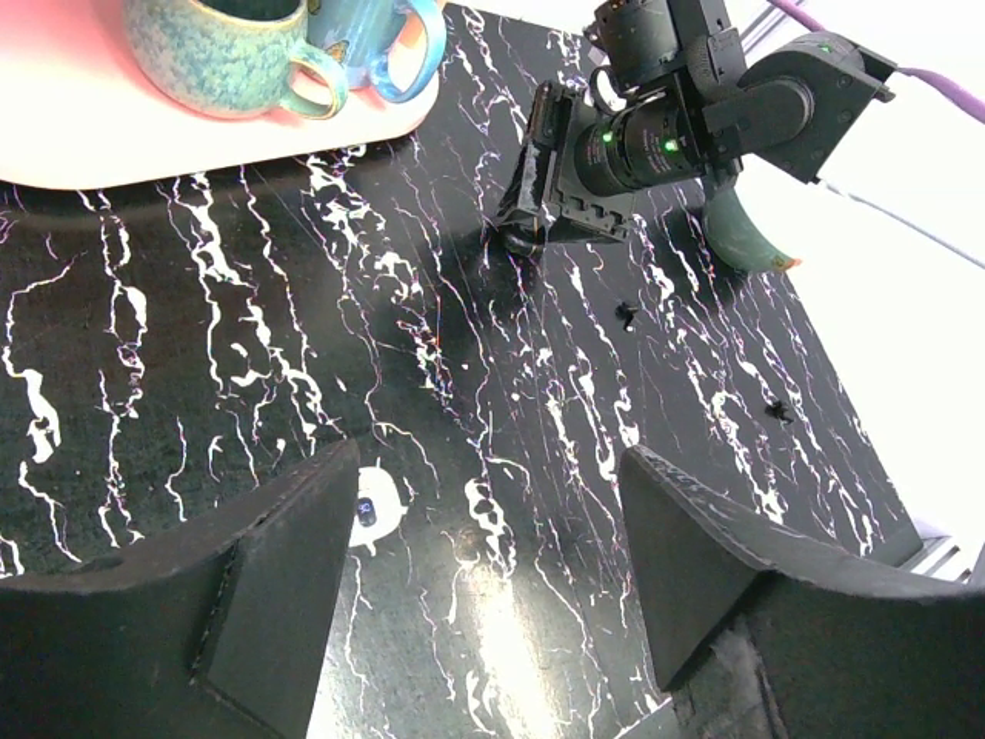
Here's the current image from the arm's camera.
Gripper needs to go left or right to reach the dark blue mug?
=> Left
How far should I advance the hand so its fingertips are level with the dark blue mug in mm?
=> Roughly 379 mm
